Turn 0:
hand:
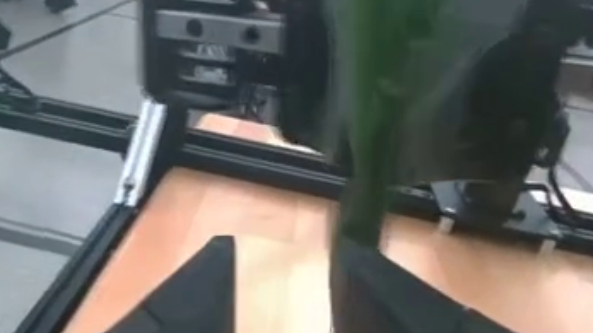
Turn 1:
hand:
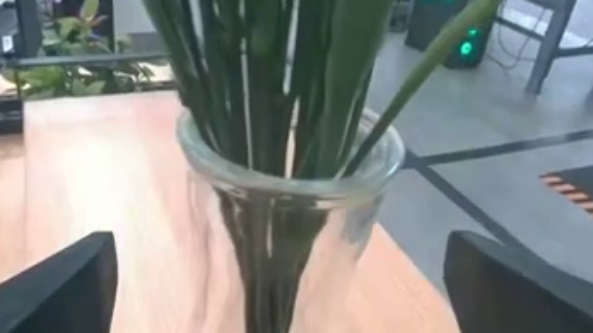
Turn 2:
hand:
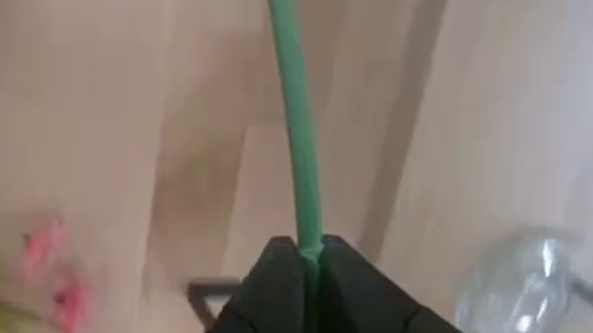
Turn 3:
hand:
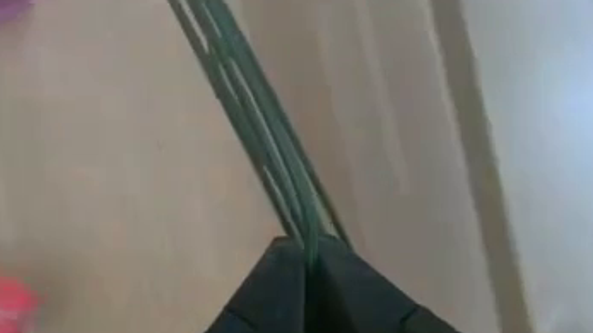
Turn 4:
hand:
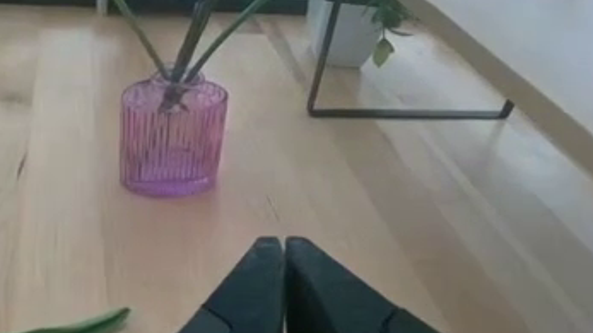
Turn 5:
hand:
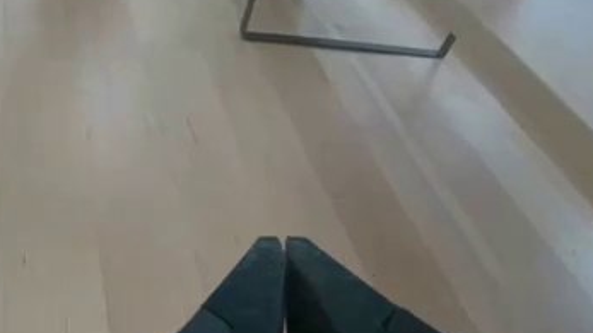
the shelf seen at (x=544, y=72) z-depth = 20 centimetres
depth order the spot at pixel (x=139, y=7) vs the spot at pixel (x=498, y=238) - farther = the spot at pixel (x=139, y=7)
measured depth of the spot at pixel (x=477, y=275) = 33 centimetres
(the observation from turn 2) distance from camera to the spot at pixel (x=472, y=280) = 19 centimetres
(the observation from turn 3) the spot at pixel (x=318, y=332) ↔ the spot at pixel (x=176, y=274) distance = 20 centimetres
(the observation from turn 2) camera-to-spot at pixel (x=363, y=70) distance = 33 centimetres
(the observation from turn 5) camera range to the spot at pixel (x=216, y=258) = 28 centimetres
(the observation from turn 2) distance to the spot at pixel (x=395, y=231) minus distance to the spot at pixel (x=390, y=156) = -18 centimetres
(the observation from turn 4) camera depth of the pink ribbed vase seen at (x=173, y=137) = 32 centimetres
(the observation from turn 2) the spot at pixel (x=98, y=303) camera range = 29 centimetres
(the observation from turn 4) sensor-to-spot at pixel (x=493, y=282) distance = 36 centimetres
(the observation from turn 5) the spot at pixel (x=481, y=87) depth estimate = 51 centimetres
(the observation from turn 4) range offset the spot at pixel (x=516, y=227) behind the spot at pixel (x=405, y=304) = 8 centimetres
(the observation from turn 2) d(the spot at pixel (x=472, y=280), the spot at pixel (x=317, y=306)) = 12 centimetres
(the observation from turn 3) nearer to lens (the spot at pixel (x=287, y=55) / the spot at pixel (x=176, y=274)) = the spot at pixel (x=176, y=274)
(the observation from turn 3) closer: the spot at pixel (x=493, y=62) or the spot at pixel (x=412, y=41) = the spot at pixel (x=493, y=62)
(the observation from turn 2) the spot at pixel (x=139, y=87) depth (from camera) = 27 centimetres
